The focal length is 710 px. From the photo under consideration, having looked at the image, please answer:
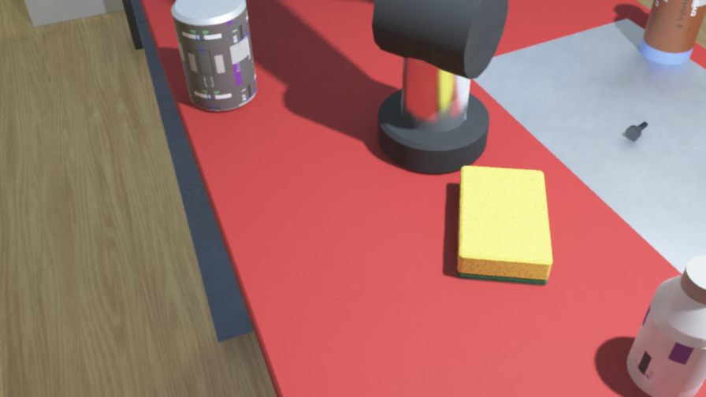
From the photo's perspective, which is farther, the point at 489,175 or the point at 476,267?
the point at 489,175

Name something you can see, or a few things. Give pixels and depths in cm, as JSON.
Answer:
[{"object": "bolt", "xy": [635, 131], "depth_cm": 70.1}, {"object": "can", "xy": [216, 52], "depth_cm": 70.6}, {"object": "sponge", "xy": [503, 226], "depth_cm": 58.6}]

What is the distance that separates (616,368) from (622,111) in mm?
325

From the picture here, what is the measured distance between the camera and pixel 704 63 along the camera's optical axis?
809 mm

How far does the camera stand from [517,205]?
1.980ft

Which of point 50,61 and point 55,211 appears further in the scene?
point 50,61

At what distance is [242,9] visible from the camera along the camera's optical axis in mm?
703

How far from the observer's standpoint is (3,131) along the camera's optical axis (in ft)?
6.968

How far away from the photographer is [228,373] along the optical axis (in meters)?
1.496

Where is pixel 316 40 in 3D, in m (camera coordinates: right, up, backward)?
(-0.045, 0.192, -0.862)

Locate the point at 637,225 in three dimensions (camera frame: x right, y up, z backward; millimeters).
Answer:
(250, -24, -623)

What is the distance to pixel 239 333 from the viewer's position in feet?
5.120

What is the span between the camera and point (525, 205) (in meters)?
0.604

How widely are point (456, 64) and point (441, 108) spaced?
0.214 feet

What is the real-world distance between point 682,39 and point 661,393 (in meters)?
0.452

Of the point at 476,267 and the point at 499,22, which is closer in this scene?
the point at 476,267

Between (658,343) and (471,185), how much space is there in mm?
211

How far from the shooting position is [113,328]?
158.8cm
